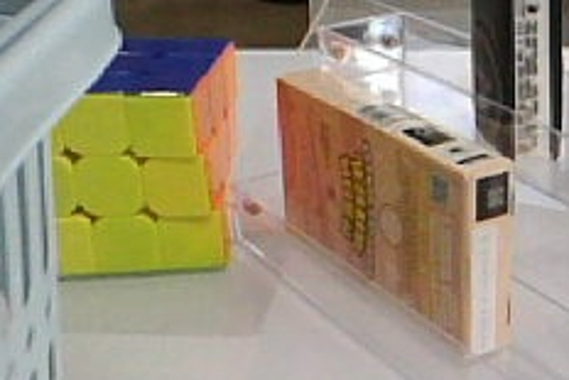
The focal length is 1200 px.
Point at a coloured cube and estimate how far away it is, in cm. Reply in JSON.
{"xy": [145, 148], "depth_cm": 54.1}
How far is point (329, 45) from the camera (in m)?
0.593
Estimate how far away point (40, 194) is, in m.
0.337
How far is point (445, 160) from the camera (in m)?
0.471
